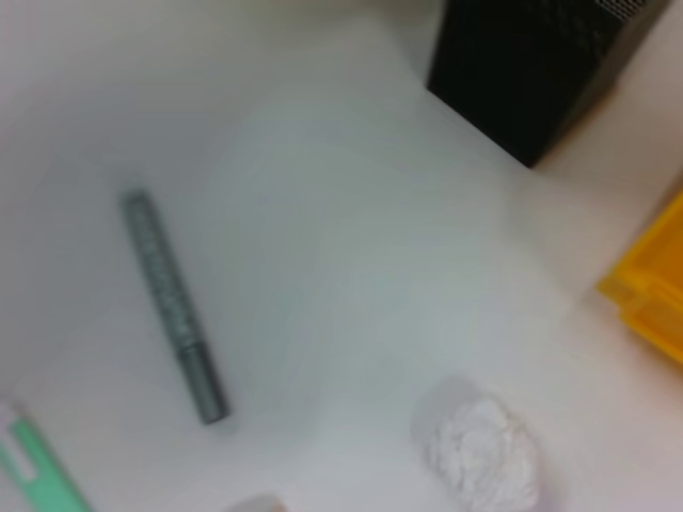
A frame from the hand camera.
(1) Quick one: depth of the surface at (496, 446)?
Solution: Estimated at 275 mm.
(2) Depth of the surface at (190, 273) from the viewer?
Solution: It's roughly 306 mm from the lens.
(3) Depth-wise, how much farther is the surface at (636, 84) than the surface at (185, 376)?
Solution: Depth difference is 51 mm.
(4) Is the surface at (187, 256) more than 200 mm from where the picture was taken? Answer yes or no.
Solution: Yes.
(5) Range to the surface at (152, 233)?
Solution: I'd estimate 307 mm.
(6) In this photo, does the surface at (194, 50) lie less than 200 mm from the point the shot was taken from? Answer yes or no.
Solution: No.
